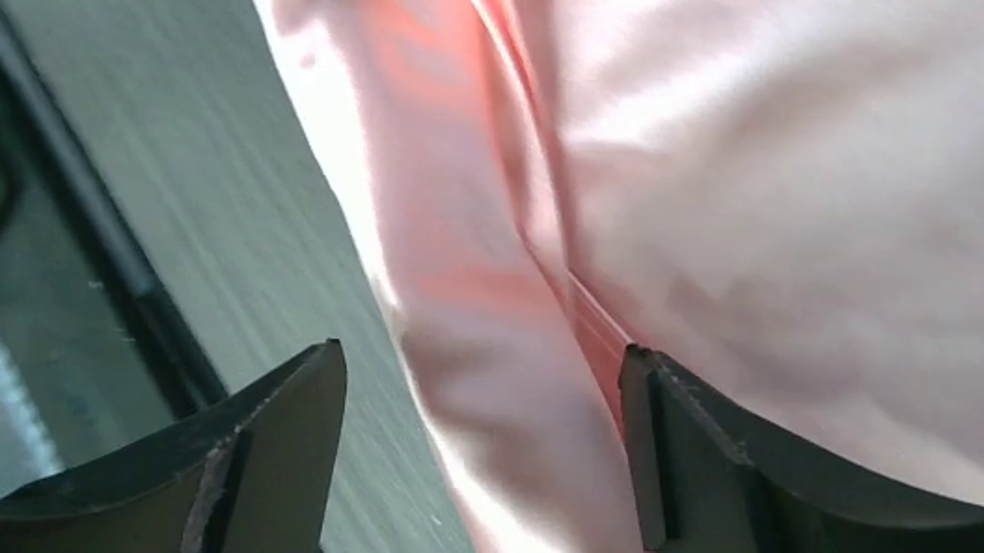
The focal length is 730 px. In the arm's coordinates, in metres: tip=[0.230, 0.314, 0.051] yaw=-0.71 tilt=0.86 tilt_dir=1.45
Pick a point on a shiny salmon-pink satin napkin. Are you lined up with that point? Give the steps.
Shiny salmon-pink satin napkin: at (724, 101)
Spot straight below the gripper: (522, 348)
Offset right in the picture ≈ 0.036 m
Offset up in the picture ≈ 0.053 m
Picture right, in the arm's axes = (cos(yaw), sin(yaw)) = (cos(-0.71), sin(-0.71)) = (0.758, -0.652)
Picture up, in the arm's axes = (-sin(yaw), cos(yaw)) = (0.652, 0.758)
Move = offset right · picture right + offset up · picture up = 0.036 · (0.758, -0.652) + 0.053 · (0.652, 0.758) = (0.062, 0.017) m
Target = tip + move = (0.230, 0.314) + (0.062, 0.017) = (0.292, 0.331) m
Distance to move = √(0.062² + 0.017²) = 0.064 m
Lined up (within 0.02 m)? 0.064 ≥ 0.02, so no
